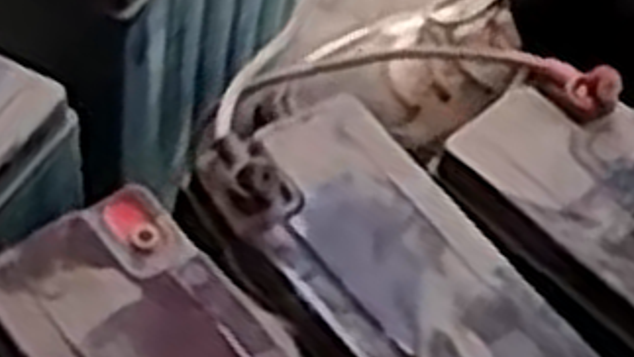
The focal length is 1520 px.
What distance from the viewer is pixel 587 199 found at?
53.6cm

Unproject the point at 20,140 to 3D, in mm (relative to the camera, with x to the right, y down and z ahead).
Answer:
(-103, -13, 522)

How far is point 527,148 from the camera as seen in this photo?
54.5 cm

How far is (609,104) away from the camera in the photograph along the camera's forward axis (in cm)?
55.4

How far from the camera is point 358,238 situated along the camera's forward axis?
0.513 metres

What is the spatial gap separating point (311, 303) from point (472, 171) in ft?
0.272

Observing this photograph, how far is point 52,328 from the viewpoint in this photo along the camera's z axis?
18.43 inches

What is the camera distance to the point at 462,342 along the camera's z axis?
0.489m

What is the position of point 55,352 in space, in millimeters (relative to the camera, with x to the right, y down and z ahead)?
(-81, 54, 464)

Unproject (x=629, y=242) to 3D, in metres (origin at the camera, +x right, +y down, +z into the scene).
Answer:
(0.106, 0.022, 0.525)

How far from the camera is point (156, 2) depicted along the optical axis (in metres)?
0.600

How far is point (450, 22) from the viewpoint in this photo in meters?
0.717

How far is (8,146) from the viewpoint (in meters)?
0.518
